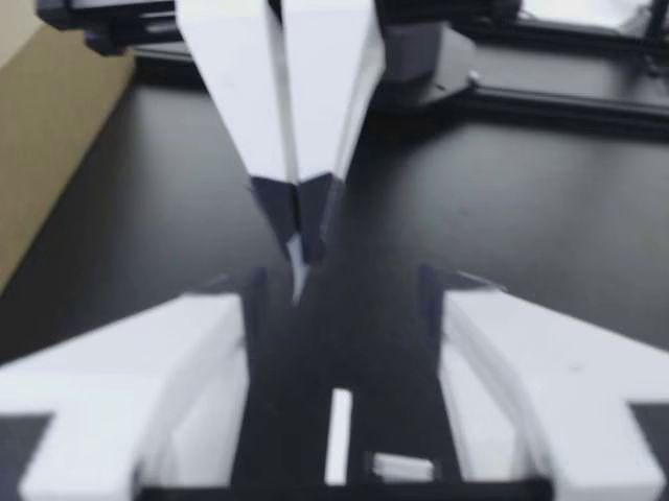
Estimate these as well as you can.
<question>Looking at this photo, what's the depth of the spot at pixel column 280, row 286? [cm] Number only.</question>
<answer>44.2</answer>
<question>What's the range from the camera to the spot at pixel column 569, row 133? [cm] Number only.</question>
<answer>60.6</answer>
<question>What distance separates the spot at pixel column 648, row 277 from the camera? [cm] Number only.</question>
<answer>48.0</answer>
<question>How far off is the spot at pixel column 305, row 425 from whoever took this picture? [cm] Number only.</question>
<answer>37.0</answer>
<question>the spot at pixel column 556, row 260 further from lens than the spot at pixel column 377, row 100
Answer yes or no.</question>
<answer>No</answer>
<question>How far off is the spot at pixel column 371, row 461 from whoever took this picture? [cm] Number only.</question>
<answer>35.7</answer>
